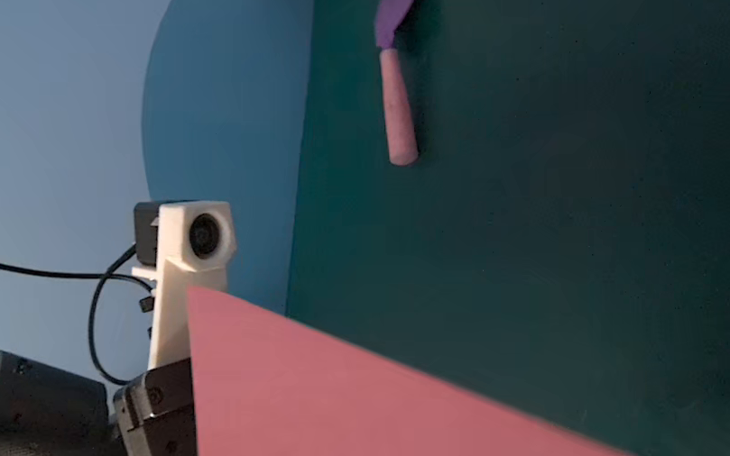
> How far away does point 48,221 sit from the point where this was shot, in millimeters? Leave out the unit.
709
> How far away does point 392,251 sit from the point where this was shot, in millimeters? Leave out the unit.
578
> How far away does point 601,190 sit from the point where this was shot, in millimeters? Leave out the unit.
382
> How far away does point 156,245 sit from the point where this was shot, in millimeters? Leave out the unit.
288
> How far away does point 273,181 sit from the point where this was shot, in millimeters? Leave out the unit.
829
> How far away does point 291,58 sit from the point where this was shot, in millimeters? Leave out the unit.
849
